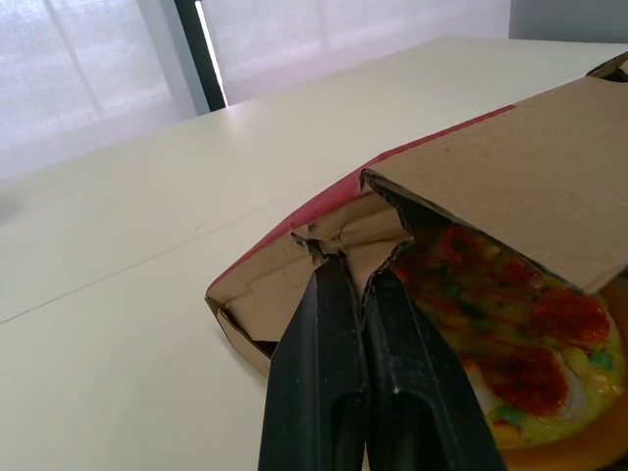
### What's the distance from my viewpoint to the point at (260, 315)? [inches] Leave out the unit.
6.4

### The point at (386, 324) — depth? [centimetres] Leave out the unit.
6.7

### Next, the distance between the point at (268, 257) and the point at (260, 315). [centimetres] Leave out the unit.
4.4

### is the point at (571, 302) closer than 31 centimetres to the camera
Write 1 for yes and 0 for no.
1

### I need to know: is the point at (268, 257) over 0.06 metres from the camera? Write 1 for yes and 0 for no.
1

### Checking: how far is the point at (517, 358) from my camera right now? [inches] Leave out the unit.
7.2

